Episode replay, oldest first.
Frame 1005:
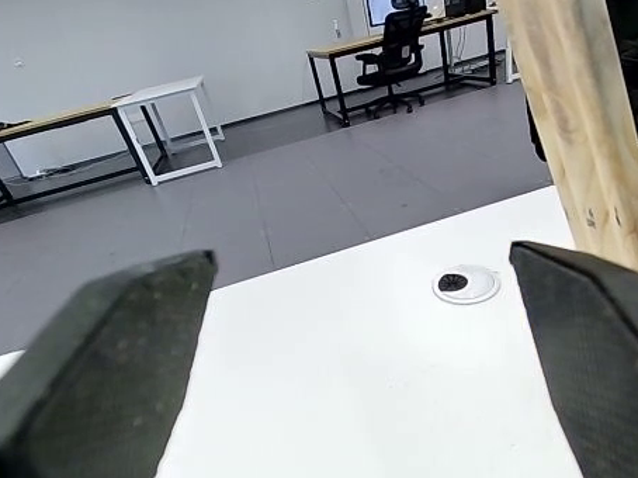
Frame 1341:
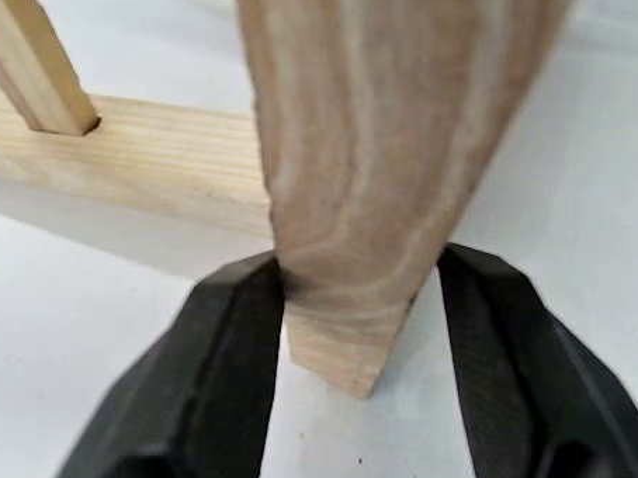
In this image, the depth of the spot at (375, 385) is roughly 130 millimeters.
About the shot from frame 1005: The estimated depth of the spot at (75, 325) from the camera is 62 millimeters.
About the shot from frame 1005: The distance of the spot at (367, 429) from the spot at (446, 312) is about 134 millimeters.
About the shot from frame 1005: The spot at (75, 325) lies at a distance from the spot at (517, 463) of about 264 millimeters.
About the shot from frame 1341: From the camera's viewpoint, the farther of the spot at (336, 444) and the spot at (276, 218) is the spot at (336, 444).
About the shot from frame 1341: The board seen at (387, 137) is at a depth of 58 millimeters.
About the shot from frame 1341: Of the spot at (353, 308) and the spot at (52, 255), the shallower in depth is the spot at (353, 308).
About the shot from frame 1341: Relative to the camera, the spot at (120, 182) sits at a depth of 164 millimeters.
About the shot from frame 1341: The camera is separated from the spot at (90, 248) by 174 millimeters.
